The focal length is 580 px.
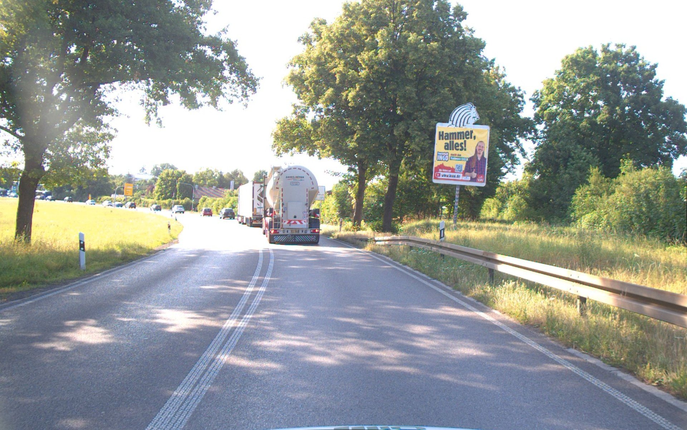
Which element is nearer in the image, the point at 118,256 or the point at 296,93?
the point at 118,256

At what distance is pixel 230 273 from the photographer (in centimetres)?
1458

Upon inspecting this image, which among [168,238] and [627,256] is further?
[168,238]

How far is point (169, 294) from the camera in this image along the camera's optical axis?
10.9m

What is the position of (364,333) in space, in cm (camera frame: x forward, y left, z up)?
(747, -19, -150)

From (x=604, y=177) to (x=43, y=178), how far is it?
3760 cm

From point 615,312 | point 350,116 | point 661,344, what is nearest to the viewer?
point 661,344

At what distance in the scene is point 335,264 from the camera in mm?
17451

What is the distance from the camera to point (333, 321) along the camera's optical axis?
8.42 m

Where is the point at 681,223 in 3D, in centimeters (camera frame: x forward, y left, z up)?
(2373, -1365, -46)

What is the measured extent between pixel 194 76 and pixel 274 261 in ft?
24.4

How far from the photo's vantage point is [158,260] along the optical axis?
1894 cm

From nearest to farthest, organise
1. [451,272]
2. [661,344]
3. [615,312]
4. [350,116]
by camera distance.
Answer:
[661,344], [615,312], [451,272], [350,116]

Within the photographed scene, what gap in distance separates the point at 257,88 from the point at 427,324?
812 inches

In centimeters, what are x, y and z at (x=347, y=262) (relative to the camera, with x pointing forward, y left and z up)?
(1857, 5, -155)

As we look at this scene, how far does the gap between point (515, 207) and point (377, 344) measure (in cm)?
7116

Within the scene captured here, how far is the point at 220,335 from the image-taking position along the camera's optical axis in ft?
23.8

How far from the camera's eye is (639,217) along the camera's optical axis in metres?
28.3

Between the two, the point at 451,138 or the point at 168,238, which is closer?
the point at 451,138

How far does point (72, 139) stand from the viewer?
2299 cm

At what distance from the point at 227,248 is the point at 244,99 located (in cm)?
677

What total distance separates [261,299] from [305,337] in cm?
320

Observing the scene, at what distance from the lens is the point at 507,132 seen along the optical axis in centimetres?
5653
